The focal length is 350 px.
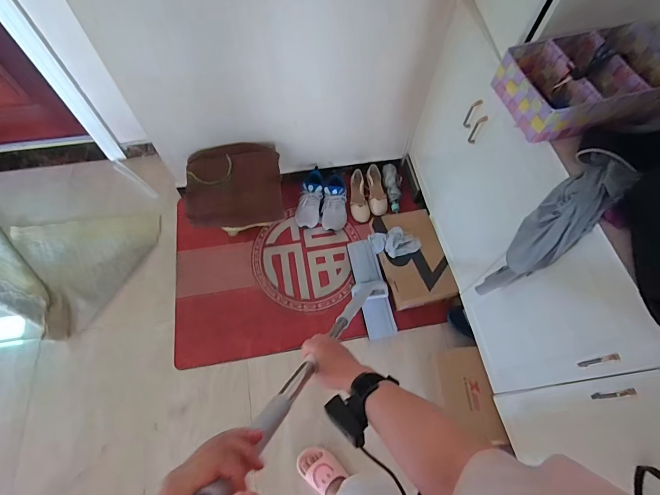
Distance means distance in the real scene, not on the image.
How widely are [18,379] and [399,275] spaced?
1.535 m

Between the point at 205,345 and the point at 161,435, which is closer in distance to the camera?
the point at 161,435

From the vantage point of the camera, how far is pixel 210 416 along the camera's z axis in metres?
1.272

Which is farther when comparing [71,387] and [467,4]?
[71,387]

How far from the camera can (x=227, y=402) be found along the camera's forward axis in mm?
1290

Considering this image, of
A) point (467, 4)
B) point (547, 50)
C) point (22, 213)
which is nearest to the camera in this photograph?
point (547, 50)

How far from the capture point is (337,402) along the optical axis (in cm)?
51.6

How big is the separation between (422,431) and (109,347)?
55.16 inches

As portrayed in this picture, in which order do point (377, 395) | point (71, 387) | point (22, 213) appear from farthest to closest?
1. point (22, 213)
2. point (71, 387)
3. point (377, 395)

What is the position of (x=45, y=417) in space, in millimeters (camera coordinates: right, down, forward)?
(-1050, 626, 1270)

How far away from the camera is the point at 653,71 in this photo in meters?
0.775

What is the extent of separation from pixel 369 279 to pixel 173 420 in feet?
2.980

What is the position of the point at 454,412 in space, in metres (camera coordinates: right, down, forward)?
(0.436, 0.578, 1.217)

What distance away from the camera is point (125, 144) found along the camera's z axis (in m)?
1.759

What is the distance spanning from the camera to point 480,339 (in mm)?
1256

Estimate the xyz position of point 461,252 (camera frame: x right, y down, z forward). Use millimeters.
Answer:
(511, 20, 1352)

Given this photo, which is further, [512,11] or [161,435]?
[161,435]

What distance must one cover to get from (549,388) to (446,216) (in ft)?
2.362

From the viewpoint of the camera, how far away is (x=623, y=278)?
0.651m

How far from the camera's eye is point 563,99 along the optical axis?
801 mm

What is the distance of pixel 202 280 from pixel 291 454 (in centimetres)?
78.2

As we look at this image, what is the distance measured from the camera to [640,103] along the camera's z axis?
0.762 m

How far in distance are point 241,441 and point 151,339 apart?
4.013ft
